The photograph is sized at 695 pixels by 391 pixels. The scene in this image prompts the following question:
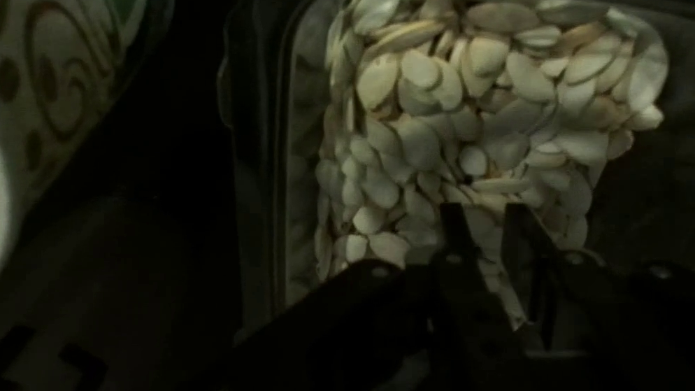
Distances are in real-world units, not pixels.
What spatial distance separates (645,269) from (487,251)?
3.07 inches

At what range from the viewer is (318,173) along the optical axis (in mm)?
171

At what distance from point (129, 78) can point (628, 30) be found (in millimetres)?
145

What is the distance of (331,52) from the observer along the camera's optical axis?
148 millimetres

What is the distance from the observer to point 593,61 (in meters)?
0.149

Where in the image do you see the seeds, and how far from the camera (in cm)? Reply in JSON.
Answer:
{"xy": [489, 116], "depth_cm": 16.2}

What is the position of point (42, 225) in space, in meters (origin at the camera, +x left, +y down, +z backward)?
(0.132, 0.013, -0.235)

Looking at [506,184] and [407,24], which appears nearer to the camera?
[407,24]

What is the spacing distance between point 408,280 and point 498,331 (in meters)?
0.038

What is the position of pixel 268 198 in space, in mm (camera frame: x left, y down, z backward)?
(22, 1, -149)

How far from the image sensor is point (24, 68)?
0.316 ft

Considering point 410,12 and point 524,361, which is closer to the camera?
point 524,361

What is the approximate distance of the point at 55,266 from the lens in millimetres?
191

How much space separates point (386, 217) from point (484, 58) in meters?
0.065

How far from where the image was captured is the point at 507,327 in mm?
93

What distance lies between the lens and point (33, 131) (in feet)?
0.325

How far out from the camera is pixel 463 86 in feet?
0.502

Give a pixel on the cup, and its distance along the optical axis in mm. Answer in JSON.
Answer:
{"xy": [68, 39], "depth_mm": 111}

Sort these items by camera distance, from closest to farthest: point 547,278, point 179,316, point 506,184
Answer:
point 547,278, point 506,184, point 179,316
